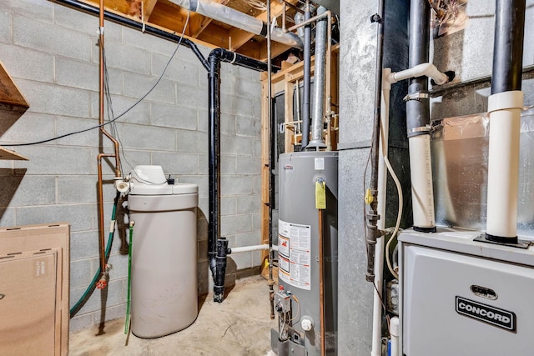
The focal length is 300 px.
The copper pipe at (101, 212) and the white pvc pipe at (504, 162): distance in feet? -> 6.6 ft
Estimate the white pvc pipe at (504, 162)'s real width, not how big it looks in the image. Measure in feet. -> 0.3 ft
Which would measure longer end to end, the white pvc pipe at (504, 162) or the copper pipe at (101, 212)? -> the copper pipe
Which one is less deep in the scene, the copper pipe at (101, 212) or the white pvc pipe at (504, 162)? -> the white pvc pipe
